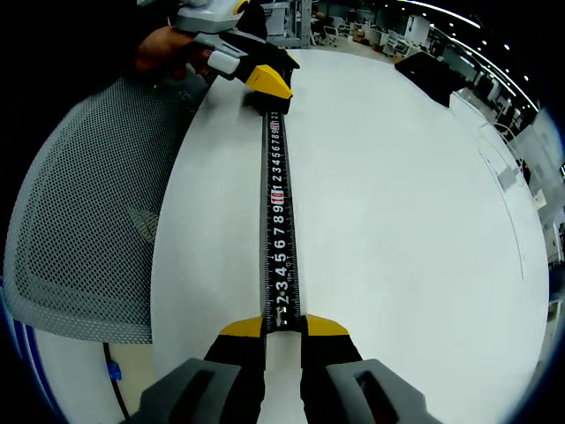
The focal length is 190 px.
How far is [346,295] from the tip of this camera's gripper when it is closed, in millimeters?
44

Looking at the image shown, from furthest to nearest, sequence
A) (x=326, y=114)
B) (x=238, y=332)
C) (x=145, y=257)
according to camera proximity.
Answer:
(x=326, y=114) > (x=145, y=257) > (x=238, y=332)

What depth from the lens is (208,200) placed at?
0.534ft

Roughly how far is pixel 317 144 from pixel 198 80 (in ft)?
1.018

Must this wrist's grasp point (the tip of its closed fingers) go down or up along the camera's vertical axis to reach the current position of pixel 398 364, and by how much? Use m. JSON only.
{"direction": "down", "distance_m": 0.058}

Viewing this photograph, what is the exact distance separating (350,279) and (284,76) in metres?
0.239

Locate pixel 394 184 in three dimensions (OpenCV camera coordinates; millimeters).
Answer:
(112, -41, 164)

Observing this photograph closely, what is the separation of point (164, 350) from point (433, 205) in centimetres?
30.3

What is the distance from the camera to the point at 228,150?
7.22 inches

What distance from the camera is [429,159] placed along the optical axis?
178mm

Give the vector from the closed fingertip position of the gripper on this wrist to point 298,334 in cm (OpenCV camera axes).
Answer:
(0.7, 1.9, -0.5)

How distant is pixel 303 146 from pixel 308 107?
7.7cm

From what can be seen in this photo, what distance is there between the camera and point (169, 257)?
14.4cm

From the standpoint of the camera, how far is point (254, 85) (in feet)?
0.532

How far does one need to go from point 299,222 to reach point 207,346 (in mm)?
129

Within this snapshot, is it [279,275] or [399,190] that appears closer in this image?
[279,275]

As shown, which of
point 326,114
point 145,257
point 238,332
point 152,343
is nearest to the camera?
point 238,332

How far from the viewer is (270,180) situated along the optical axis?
0.155 metres

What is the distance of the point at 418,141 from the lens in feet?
0.621

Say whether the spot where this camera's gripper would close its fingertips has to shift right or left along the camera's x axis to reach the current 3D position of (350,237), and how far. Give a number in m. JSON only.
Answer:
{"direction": "right", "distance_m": 0.050}

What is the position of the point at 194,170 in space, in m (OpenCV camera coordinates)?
(-0.094, -0.056, 0.176)

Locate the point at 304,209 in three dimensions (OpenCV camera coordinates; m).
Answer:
(0.017, -0.012, 0.156)

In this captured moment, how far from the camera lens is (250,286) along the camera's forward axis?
0.135 meters

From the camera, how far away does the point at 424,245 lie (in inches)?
5.53

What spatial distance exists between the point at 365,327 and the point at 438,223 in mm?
131

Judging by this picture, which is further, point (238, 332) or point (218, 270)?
point (218, 270)
